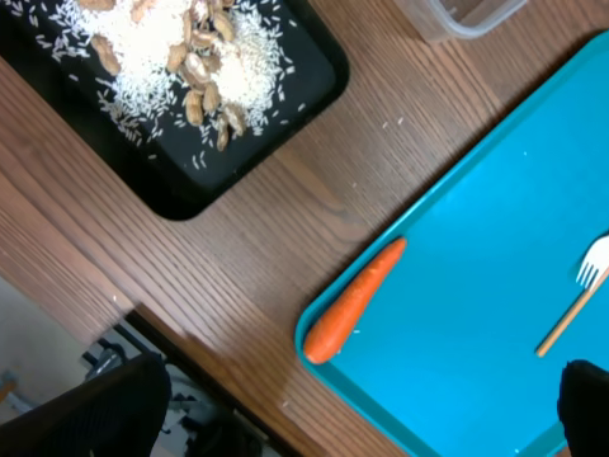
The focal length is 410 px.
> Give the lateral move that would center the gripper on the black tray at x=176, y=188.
15.8 cm left.
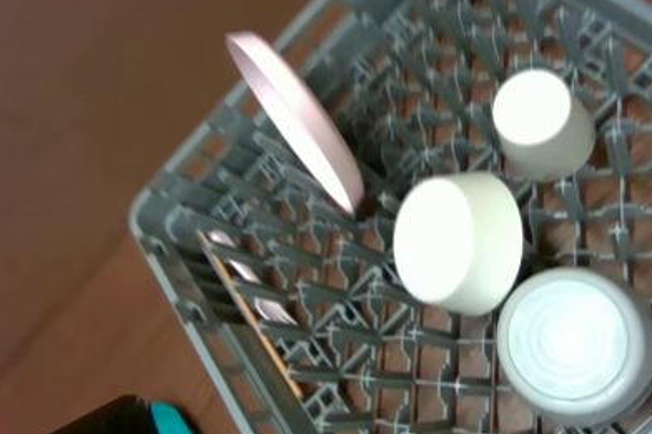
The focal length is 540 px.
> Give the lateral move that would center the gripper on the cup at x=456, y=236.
3.5 cm right.
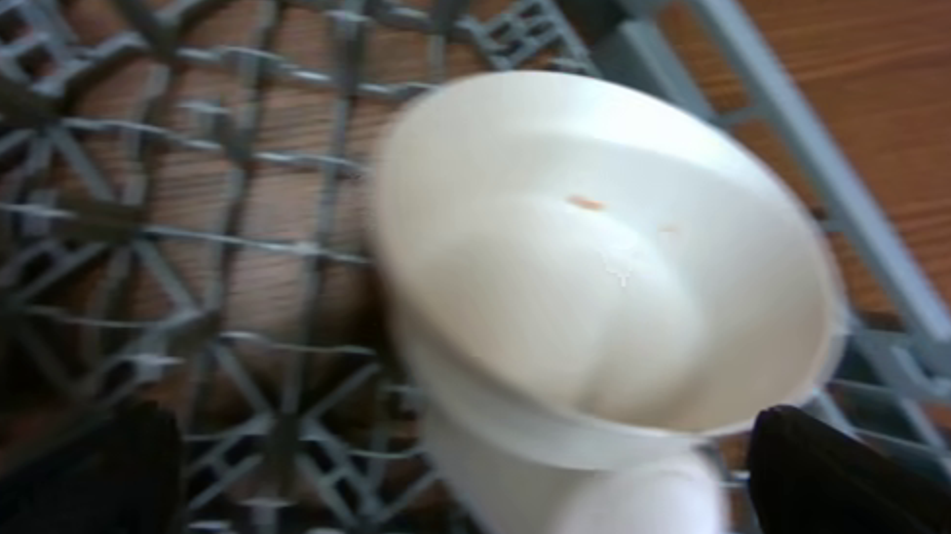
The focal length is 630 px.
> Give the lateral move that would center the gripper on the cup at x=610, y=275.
4.5 cm right.
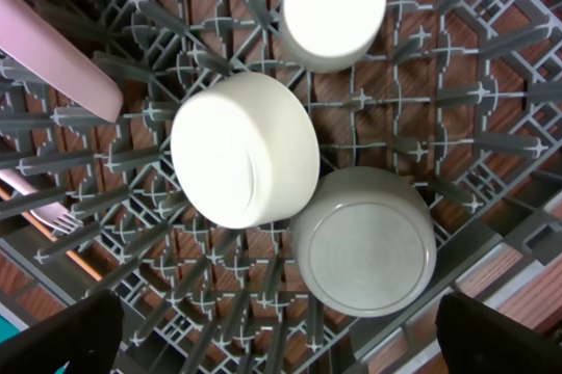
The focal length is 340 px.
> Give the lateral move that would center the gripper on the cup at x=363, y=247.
6.0 cm right.
